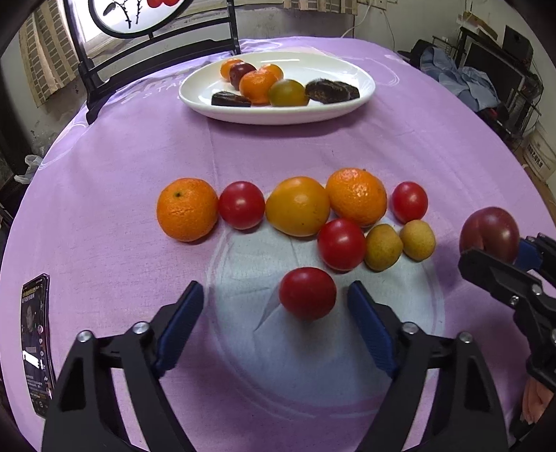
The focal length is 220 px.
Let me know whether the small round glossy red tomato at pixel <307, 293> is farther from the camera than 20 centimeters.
no
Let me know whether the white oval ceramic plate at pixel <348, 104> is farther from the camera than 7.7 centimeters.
yes
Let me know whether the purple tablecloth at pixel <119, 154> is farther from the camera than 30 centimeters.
no
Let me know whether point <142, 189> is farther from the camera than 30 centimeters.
no
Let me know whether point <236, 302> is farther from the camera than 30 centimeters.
no
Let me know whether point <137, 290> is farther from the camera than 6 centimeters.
yes
